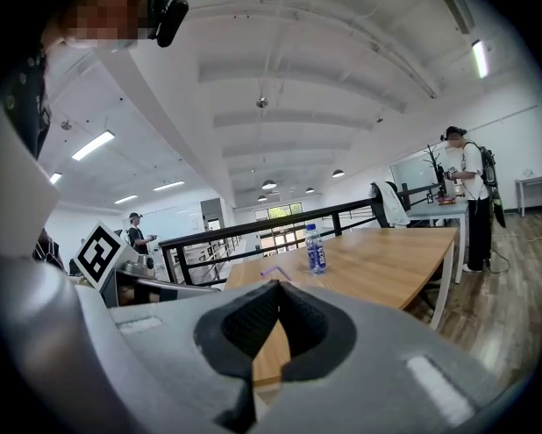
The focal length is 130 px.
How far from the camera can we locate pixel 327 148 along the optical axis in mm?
5049

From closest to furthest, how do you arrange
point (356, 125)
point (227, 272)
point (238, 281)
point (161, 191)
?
point (238, 281) → point (227, 272) → point (356, 125) → point (161, 191)

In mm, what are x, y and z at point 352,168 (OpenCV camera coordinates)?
(3683, -2208, 5258)

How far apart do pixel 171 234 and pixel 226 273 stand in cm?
374.0

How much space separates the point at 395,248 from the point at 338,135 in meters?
5.309

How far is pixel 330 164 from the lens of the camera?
6.421m

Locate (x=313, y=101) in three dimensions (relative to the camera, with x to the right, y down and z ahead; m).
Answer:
(1.076, -3.020, 2.697)

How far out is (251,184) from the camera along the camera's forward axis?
6790 mm

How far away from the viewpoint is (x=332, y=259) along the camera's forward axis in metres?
0.628

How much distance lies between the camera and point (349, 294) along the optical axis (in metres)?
0.324

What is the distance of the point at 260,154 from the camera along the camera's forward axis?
190.57 inches

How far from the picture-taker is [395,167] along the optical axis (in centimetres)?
349.7

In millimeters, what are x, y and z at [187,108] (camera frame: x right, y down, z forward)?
(-1183, -1507, 1371)

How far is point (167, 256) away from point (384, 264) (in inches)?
56.42

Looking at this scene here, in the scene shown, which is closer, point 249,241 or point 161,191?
point 161,191

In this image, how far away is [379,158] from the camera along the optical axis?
3.891 metres

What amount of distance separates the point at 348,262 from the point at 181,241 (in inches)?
45.08

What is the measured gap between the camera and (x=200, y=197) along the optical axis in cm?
517.8

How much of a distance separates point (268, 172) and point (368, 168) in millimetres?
4548

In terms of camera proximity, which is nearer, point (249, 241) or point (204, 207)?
point (204, 207)

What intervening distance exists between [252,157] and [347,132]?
3814mm

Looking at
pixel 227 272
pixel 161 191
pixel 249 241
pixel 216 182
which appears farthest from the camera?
pixel 249 241
